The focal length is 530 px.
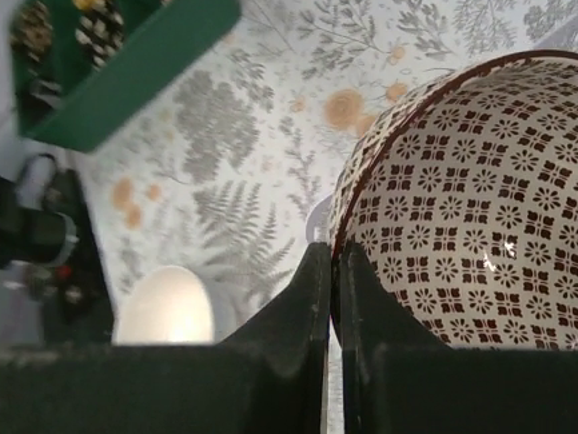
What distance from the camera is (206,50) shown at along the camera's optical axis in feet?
1.982

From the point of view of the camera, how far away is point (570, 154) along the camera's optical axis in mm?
177

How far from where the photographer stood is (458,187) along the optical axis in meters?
0.195

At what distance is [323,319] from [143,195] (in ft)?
1.818

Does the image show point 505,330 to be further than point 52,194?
No

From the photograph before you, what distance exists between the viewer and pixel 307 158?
0.490m

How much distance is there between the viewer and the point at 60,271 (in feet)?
2.196

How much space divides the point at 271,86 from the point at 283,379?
0.515 meters

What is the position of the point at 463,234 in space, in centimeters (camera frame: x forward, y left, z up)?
(19.9, -6.8, -0.7)

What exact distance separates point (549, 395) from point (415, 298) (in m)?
0.164

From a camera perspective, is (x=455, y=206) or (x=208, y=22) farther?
(x=208, y=22)

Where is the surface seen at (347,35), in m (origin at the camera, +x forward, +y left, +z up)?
(0.492, -0.056, 0.175)

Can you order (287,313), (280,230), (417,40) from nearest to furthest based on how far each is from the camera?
1. (287,313)
2. (417,40)
3. (280,230)

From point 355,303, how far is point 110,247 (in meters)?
0.578

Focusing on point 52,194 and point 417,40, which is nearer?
point 417,40

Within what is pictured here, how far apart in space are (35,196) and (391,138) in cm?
70.5

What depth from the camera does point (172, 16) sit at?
0.542m

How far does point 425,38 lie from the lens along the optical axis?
0.441 meters

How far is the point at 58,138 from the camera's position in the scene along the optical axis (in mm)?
638

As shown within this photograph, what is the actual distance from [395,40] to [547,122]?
0.315m

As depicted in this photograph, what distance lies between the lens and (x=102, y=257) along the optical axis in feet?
2.096

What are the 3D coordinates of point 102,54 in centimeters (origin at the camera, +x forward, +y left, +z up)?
(61.3, 21.3, 18.7)

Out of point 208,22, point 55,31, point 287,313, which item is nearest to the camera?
point 287,313
